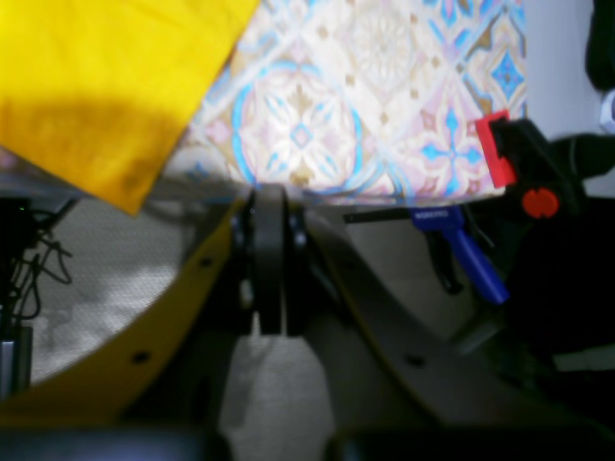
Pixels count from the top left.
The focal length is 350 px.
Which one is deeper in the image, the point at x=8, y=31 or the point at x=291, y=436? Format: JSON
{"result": "point at x=291, y=436"}

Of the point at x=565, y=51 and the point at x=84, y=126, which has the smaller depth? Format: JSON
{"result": "point at x=84, y=126"}

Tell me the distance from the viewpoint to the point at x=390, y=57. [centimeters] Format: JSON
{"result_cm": 24}

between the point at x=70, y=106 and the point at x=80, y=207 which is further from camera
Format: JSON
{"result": "point at x=80, y=207"}

